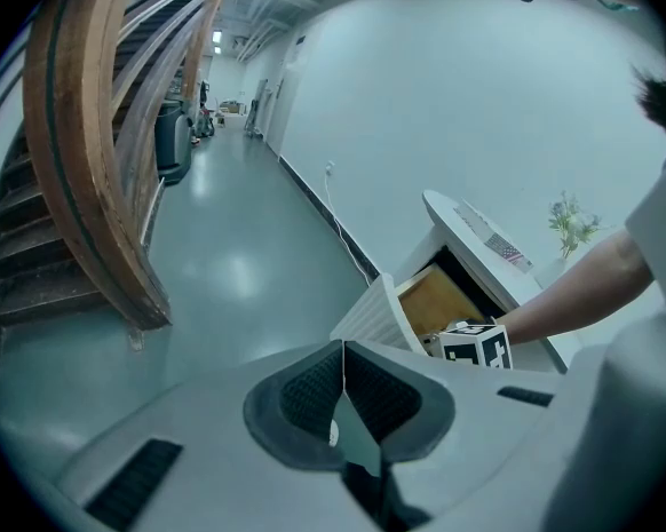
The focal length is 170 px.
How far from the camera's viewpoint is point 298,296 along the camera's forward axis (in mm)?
940

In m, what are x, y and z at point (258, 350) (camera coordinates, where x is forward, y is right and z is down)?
(0.689, -0.329, 0.373)

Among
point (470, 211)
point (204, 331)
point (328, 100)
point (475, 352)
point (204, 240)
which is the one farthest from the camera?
point (328, 100)

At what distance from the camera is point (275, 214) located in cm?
133.7

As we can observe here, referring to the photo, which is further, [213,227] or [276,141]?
[276,141]

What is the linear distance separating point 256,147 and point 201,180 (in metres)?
1.435

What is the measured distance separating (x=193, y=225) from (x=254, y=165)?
126.9cm

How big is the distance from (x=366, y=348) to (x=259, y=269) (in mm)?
981

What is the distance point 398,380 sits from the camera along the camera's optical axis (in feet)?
0.207

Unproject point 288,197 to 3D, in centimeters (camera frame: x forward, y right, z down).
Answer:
(157.0, -42.9, -66.0)

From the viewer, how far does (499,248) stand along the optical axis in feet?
0.952

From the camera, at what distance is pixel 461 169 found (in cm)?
61.1

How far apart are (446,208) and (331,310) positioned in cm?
76.4

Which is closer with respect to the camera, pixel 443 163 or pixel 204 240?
pixel 443 163

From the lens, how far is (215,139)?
204.5cm

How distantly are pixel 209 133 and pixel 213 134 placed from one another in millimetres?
112

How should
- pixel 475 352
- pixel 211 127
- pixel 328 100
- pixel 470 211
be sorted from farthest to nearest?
pixel 211 127 > pixel 328 100 > pixel 470 211 > pixel 475 352

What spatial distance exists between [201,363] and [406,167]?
136.3 centimetres

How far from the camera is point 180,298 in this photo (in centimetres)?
68.1

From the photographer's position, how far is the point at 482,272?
0.214m

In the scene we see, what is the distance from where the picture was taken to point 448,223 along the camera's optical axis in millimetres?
264

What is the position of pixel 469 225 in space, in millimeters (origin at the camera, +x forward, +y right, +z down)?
(339, 326, -93)

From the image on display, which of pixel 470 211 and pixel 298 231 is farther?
pixel 298 231
